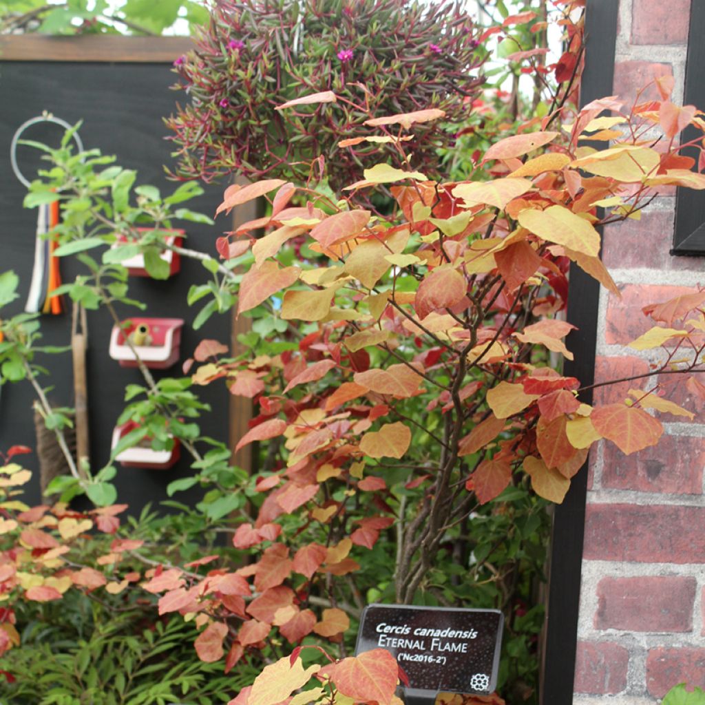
What is the true length of the orange leaf at column 407, row 118, not its size in pixels?
Answer:
About 0.3ft.
Roughly how long would you say the yellow leaf at column 621, row 163 is?
Answer:
About 0.3ft.
Roughly how long would you say the wall-mounted planter at column 147, row 342 is?
Answer:
About 0.4ft.
